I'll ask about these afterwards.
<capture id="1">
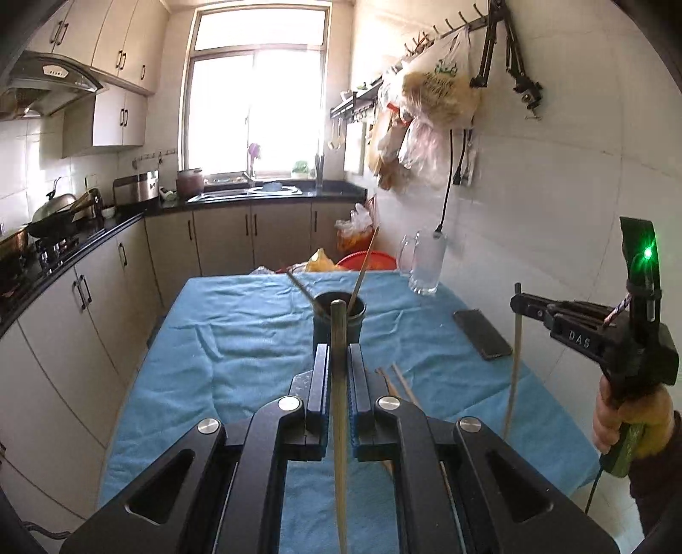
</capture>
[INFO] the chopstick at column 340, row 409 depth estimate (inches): 4.5
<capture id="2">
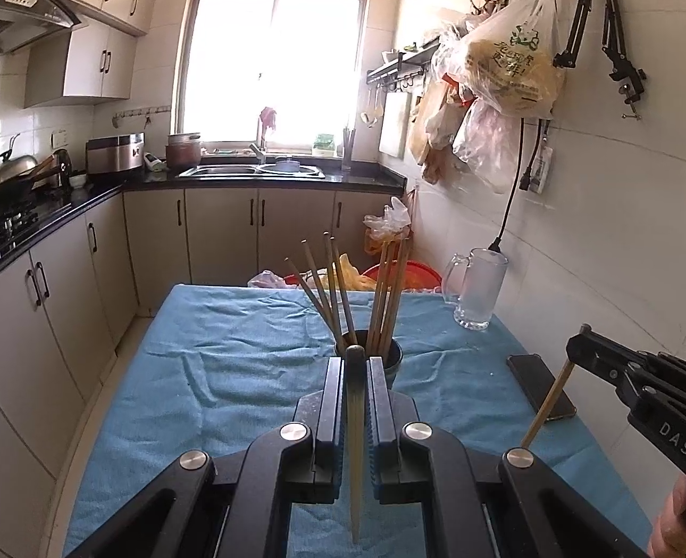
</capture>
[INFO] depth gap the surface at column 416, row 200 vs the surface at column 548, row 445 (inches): 41.8
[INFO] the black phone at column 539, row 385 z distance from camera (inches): 18.3
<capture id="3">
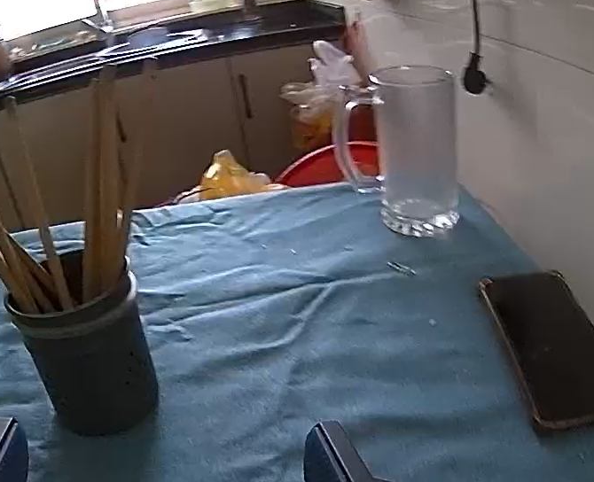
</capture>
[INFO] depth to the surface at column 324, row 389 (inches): 13.9
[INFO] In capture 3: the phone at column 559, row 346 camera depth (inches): 13.9
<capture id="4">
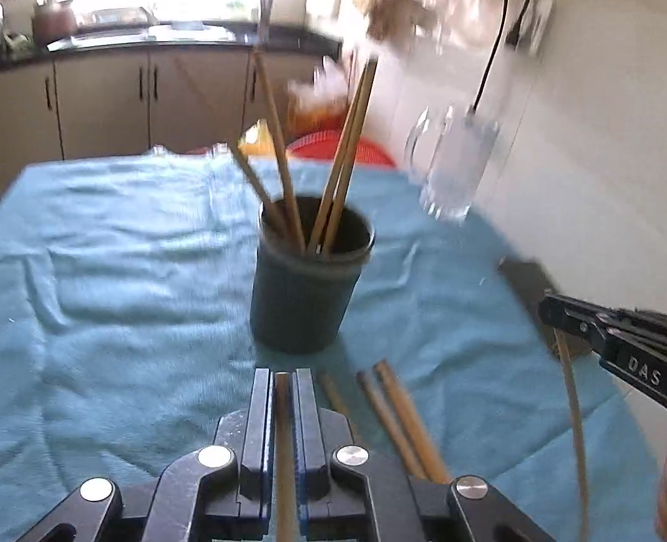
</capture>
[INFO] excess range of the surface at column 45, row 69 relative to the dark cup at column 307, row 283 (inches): 27.6
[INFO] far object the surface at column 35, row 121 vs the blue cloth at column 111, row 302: surface at column 35, row 121
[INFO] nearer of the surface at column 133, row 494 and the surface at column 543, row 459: surface at column 133, row 494
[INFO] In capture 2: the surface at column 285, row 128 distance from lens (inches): 76.1
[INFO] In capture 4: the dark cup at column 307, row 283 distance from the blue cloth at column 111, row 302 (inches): 6.9
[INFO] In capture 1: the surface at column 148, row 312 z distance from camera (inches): 53.5
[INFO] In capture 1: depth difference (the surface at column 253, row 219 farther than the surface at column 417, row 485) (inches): 56.7
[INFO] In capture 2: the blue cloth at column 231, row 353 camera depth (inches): 19.2
